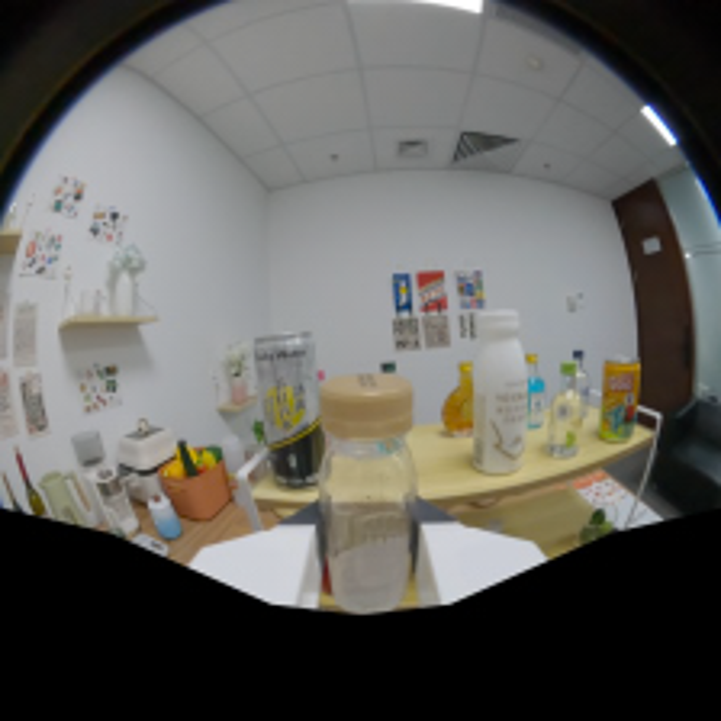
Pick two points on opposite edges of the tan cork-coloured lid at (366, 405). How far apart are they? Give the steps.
Actual span ≈ 2.9 cm
Edges: (320, 405), (410, 405)
Span in the image = 410 - 320 = 90 px
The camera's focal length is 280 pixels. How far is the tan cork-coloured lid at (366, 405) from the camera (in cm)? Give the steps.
Distance from the camera = focal length × actual span / span in the image = 280 × 2.9 / 90 = 9.0 cm
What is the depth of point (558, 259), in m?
1.832
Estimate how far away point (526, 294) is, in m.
1.902
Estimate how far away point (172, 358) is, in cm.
101.7
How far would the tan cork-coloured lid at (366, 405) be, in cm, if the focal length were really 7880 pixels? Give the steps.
Distance from the camera = focal length × actual span / span in the image = 7880 × 2.9 / 90 = 253.9 cm
